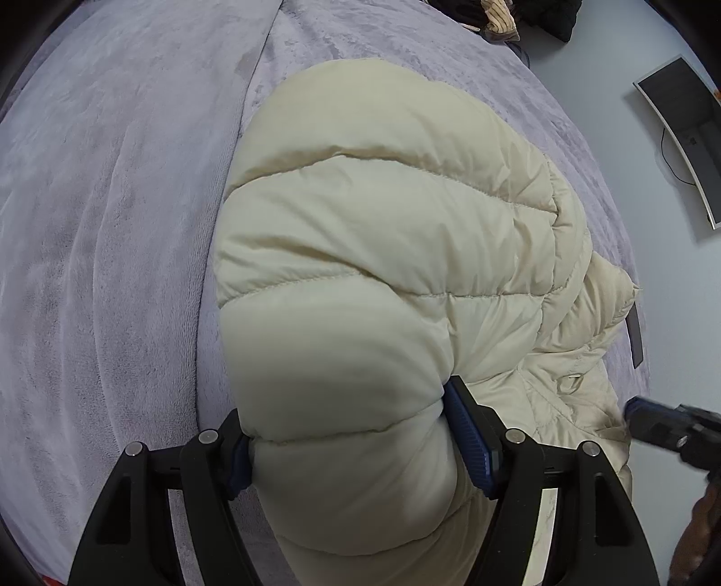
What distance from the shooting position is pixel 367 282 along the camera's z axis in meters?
0.086

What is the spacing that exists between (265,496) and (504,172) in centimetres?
16.8

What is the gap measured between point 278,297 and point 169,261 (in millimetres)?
125

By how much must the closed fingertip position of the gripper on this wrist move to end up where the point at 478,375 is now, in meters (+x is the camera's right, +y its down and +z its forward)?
(0.060, 0.000, 0.004)

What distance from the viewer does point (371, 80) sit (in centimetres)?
8.7

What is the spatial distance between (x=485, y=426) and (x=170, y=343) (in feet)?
0.561

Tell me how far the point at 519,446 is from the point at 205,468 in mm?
93

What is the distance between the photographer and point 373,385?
8.3cm

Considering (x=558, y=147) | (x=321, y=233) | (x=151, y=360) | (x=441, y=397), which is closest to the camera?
(x=321, y=233)

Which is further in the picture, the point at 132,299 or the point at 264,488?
the point at 132,299

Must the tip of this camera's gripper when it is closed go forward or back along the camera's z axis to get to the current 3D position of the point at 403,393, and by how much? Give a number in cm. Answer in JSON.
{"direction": "back", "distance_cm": 4.4}

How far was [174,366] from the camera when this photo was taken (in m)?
0.140

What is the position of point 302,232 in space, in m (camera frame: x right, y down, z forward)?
(-0.018, -0.023, 0.080)

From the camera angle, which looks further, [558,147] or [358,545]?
[558,147]

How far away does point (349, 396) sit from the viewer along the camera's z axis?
3.20 inches

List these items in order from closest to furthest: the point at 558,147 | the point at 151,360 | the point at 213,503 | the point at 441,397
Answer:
the point at 213,503 < the point at 441,397 < the point at 151,360 < the point at 558,147

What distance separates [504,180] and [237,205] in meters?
0.113

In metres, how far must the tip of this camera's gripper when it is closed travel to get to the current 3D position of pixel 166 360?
0.120

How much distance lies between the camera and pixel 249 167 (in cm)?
8.7

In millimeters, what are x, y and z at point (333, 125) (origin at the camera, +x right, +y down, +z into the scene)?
(-10, -64, 83)

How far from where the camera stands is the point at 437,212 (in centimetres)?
9.0

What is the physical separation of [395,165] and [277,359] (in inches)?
2.92

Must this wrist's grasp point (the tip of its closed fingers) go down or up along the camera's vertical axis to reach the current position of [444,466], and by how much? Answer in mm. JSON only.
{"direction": "down", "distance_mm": 24}

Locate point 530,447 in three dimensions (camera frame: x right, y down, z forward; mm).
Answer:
(52, 43, 68)

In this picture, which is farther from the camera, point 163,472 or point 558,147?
point 558,147

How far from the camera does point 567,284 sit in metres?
0.141

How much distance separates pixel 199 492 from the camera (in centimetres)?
5.2
